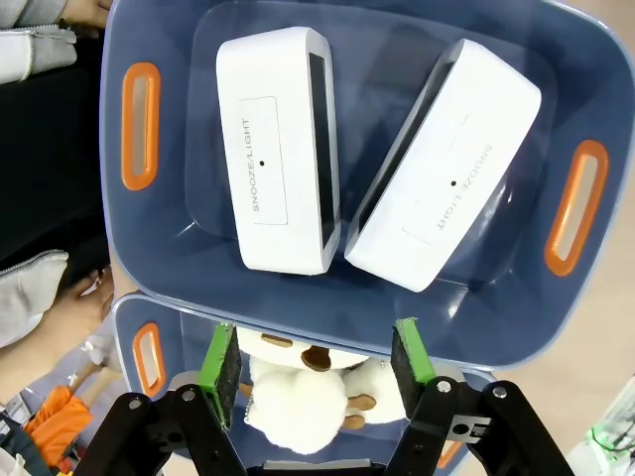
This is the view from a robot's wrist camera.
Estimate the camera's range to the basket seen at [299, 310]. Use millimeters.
Somewhere near 215 mm.
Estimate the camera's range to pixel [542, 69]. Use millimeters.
Somewhere near 189 mm.
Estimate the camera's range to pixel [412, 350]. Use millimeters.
Somewhere near 123 mm.
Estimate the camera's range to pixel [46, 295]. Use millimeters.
Somewhere near 343 mm.
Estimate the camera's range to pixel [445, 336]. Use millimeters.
Somewhere near 208 mm.
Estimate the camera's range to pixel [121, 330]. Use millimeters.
Somewhere near 238 mm.
